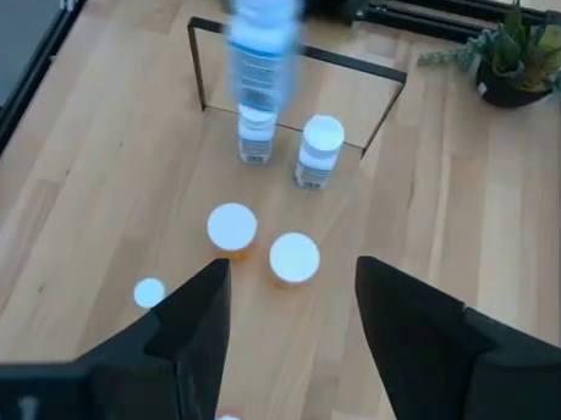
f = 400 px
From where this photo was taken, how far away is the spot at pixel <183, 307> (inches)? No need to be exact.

3 inches

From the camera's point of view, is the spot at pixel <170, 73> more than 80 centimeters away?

no

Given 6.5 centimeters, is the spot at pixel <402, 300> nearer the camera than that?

no

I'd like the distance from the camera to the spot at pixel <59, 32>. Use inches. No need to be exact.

22 inches

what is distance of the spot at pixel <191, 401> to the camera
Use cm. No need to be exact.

6 centimeters

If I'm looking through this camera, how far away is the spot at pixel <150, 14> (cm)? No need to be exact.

58 centimeters

